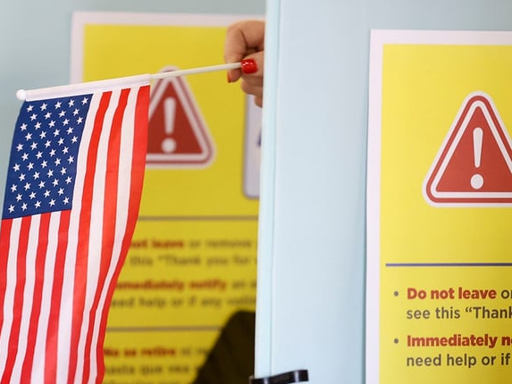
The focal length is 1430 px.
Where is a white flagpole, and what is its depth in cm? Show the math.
Pixel: (122, 80)
Edges: (15, 95), (240, 64)
Apparent size = √((240 - 15)² + (95 - 64)²) = 227 px
Actual size ≈ 22.0 cm
Distance = focal length · actual size / apparent size = 1430 · 22.0 / 227 = 138.6 cm
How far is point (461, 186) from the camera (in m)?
1.31
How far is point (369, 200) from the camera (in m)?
1.30
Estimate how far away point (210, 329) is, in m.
1.84
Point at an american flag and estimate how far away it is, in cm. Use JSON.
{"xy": [63, 234], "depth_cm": 136.3}
